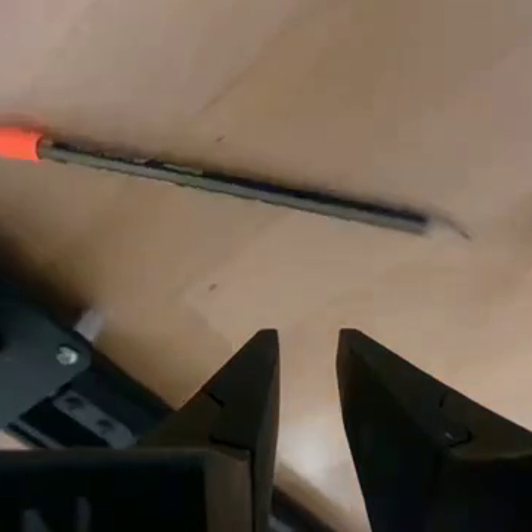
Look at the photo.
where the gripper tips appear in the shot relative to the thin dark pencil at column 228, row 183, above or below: below
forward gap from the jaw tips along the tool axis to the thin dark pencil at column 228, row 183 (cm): 8.5
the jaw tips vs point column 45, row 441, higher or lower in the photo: higher
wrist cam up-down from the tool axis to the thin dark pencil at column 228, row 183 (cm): up 2.4
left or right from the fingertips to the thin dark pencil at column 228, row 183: left
